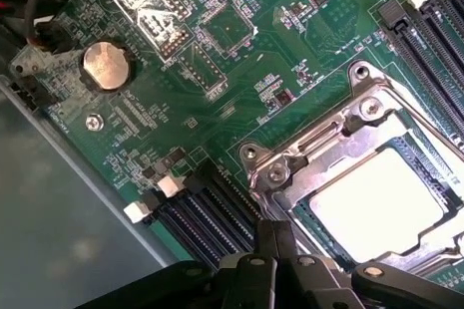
Query: Width across the cpu near (379, 201), please. Report lengths in millimeters. Number only.
Result: 43
Query: Please estimate how far the green motherboard near (224, 17) lies from the coin battery near (107, 65). Report lengths in millimeters. Number only.
Result: 52
Query: Estimate the distance between the camera and the green motherboard near (224, 17). Report lengths in millimeters. Number only.
Result: 155
